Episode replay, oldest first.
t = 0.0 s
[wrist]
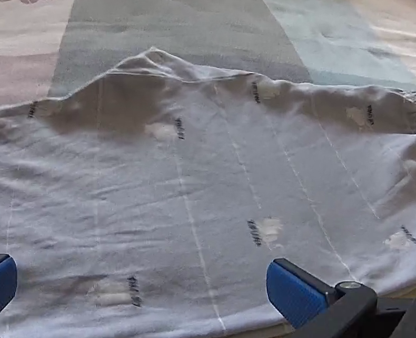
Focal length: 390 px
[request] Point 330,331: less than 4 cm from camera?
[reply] No
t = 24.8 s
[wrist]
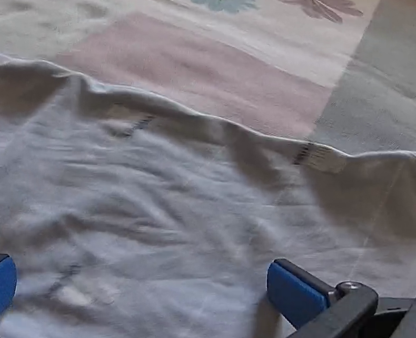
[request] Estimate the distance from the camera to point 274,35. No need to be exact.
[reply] 31 cm
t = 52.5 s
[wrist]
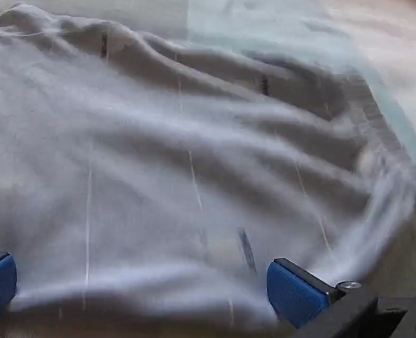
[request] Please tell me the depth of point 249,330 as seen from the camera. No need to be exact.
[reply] 14 cm
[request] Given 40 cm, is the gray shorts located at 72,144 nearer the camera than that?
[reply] Yes
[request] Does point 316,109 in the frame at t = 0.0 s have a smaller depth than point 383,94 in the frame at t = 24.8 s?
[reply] No
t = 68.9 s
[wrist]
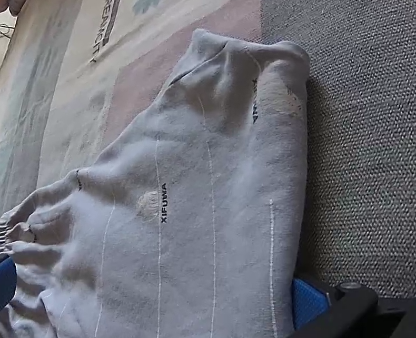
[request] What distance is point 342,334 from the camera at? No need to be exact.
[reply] 7 cm
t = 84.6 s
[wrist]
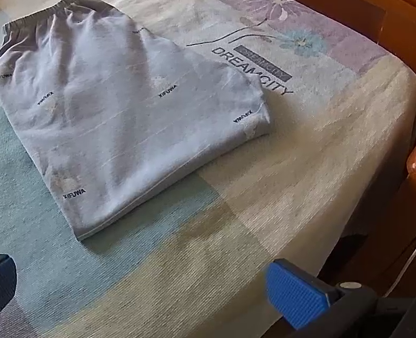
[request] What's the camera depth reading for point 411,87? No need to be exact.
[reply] 42 cm
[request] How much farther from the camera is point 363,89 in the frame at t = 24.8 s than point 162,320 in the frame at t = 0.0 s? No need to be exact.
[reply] 8 cm
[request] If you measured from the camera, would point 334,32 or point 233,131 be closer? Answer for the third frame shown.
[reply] Point 233,131
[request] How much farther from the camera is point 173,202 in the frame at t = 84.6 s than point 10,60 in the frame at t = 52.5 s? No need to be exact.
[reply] 8 cm
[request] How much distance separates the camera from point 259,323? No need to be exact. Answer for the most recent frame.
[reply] 30 cm
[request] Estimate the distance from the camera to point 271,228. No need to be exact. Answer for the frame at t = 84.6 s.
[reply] 30 cm
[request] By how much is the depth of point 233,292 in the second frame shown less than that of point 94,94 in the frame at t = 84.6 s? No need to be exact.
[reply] 20 cm
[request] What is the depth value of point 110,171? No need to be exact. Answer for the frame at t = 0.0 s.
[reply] 24 cm
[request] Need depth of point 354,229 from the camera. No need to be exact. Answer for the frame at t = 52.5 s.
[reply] 17 cm
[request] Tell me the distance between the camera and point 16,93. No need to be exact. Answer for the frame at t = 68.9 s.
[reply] 72 cm
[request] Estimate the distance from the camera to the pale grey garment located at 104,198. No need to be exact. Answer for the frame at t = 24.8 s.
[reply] 17 cm
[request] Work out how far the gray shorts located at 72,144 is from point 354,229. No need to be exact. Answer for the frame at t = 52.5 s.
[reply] 14 cm
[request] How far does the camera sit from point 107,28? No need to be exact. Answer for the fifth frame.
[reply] 42 cm
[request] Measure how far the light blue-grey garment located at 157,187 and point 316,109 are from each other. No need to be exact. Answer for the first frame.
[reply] 16 cm
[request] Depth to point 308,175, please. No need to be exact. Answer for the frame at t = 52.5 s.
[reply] 19 cm
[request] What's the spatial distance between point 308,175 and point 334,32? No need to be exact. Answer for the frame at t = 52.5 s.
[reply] 25 cm
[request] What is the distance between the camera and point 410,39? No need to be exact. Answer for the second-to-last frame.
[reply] 13 cm
